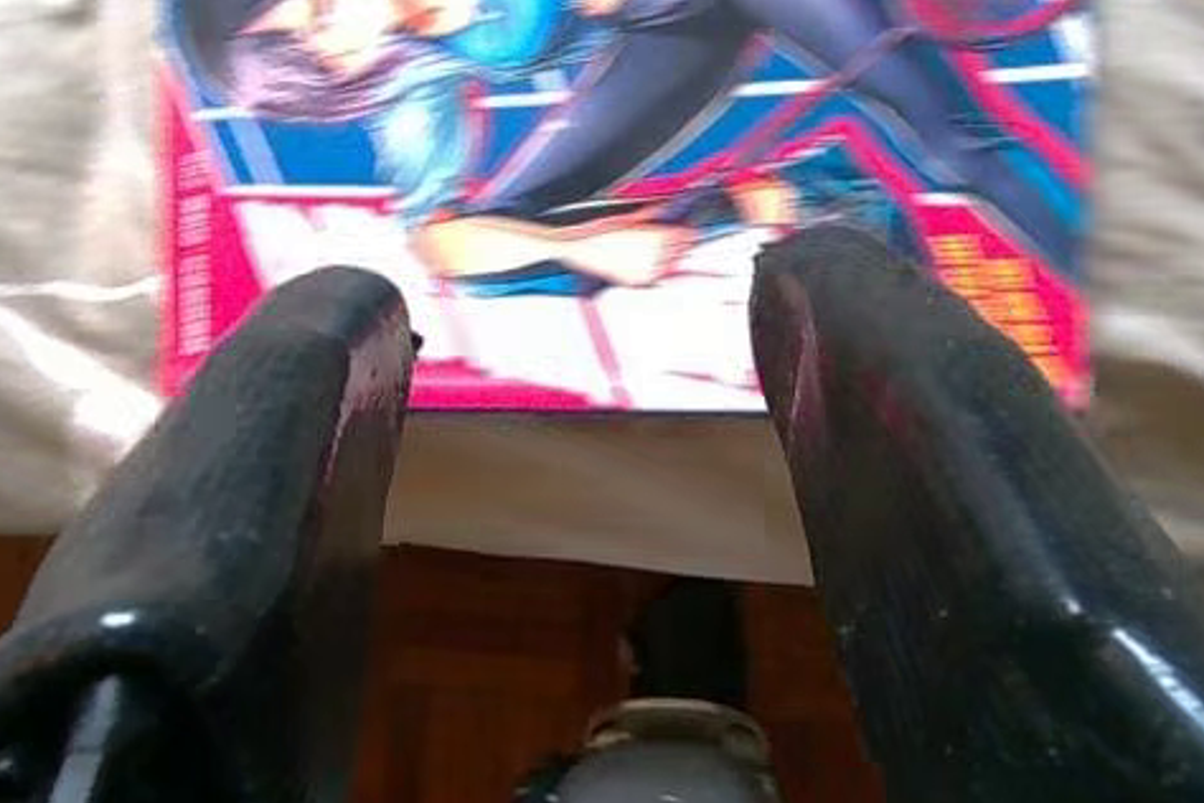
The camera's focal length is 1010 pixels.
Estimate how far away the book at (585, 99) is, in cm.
23.1
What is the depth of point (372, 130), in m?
0.239
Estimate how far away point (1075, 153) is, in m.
0.216
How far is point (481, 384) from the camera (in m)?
0.237
